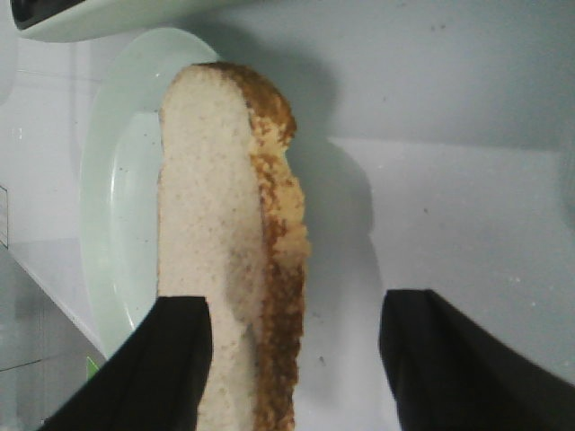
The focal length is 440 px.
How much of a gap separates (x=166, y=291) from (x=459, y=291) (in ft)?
0.40

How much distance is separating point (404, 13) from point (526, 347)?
10.1 cm

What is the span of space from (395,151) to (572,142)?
4.7 cm

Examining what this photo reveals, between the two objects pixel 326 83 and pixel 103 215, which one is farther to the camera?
pixel 103 215

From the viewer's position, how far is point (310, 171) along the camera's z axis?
0.17 metres

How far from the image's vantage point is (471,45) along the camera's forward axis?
4.85 inches

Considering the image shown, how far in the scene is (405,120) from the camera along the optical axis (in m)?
0.14

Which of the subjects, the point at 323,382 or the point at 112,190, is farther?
the point at 112,190

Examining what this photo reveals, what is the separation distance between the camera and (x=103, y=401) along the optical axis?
2.85 inches

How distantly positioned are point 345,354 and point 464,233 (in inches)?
2.40

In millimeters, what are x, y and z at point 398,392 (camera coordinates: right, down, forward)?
(24, 40, 96)

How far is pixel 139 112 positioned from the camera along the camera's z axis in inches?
9.89

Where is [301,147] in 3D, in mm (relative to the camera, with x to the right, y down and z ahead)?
(6, -22, 168)

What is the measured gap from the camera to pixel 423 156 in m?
0.13

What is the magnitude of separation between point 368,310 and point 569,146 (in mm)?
75

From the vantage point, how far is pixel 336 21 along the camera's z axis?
0.504ft

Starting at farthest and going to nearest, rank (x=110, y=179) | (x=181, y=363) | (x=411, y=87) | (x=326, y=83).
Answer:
(x=110, y=179) → (x=326, y=83) → (x=411, y=87) → (x=181, y=363)

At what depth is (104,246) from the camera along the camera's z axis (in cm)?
27.6

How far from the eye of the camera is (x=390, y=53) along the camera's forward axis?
5.53 inches

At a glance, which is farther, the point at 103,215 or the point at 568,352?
the point at 103,215

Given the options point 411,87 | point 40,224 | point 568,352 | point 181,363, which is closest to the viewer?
point 181,363

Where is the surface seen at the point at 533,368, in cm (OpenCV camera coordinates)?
(4.0, 2.6, 7.1)

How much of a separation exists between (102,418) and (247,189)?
0.07 metres
